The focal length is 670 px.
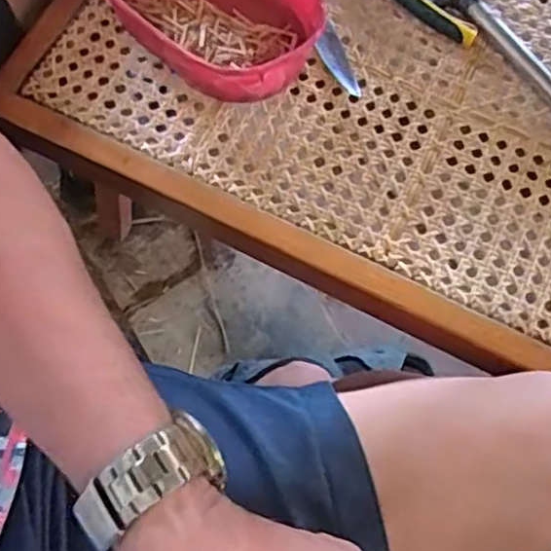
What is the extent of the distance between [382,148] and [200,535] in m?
0.33

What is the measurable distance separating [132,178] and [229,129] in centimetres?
8.2

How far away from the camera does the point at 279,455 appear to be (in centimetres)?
40.9

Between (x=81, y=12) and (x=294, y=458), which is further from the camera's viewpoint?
(x=81, y=12)

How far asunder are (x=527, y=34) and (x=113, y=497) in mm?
475

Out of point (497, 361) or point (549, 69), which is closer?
point (497, 361)

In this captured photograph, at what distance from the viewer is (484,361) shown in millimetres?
474

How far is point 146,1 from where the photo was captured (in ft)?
1.76

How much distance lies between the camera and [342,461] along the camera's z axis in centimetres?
39.3

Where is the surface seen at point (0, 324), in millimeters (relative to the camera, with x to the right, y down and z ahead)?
(-117, 20, 301)

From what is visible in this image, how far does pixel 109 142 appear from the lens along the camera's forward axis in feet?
1.69

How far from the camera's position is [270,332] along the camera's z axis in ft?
3.06

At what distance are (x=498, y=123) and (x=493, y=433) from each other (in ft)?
0.83

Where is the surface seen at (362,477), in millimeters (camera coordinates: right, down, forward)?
(49, 110, 381)

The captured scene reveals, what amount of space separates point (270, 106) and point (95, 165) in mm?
141

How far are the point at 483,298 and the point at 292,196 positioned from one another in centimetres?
15.8

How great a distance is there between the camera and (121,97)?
52.9 centimetres

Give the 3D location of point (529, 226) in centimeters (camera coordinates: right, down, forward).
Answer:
(19.1, -3.8, 48.9)

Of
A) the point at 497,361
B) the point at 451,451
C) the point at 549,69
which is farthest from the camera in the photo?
the point at 549,69

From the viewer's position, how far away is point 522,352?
46.2 cm

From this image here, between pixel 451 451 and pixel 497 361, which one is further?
pixel 497 361

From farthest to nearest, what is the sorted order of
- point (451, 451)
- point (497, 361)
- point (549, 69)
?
point (549, 69) → point (497, 361) → point (451, 451)

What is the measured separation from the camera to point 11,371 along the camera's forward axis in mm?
307
